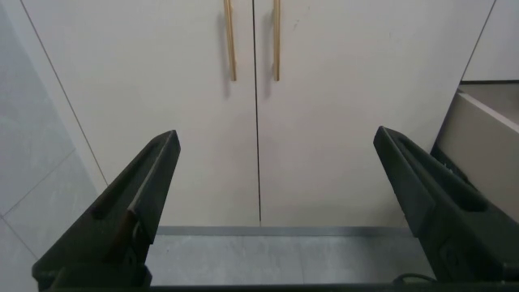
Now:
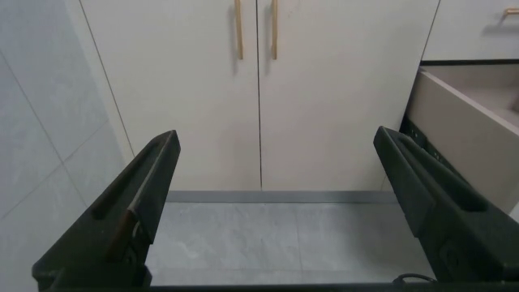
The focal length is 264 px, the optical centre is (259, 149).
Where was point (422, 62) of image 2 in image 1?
[462, 81]
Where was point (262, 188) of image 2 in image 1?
[261, 223]
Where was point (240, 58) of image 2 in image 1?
[233, 79]
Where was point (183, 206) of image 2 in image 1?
[171, 240]
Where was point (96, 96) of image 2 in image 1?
[56, 124]
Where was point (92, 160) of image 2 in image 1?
[51, 203]
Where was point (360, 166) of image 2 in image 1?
[377, 201]
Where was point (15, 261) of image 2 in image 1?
out of view
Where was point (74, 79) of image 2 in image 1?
[21, 107]
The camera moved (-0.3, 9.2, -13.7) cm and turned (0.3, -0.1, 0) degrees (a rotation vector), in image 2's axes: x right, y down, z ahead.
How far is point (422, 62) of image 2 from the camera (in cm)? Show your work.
Match in image 1: (462, 81)
Lens distortion: small
Without the rotation = (462, 81) rotated by (-0.3, 0.1, 0) degrees = (462, 82)
Shift in x = 462 − 422 = 40 px
Pixels from centre = 462 − 259 = 203 px
Depth = (focal length × move right − pixels from centre × move ahead) ÷ shift = (264 × (-0.3) − 203 × (-13.7)) ÷ 40 = (-79.2 − (-2781.1)) ÷ 40 = 2701.9 ÷ 40 = 67.5 cm
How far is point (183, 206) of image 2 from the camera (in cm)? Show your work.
Match in image 1: (171, 240)
Lens distortion: small
Without the rotation = (171, 240) rotated by (-0.3, 0.1, 0) degrees = (171, 241)
Shift in y = 241 − 206 = 35 px
Pixels from centre = 241 − 149 = 92 px
Depth = (focal length × move down − pixels from centre × move ahead) ÷ shift = (264 × 9.2 − 92 × (-13.7)) ÷ 35 = (2428.8 − (-1260.4)) ÷ 35 = 3689.2 ÷ 35 = 105.4 cm
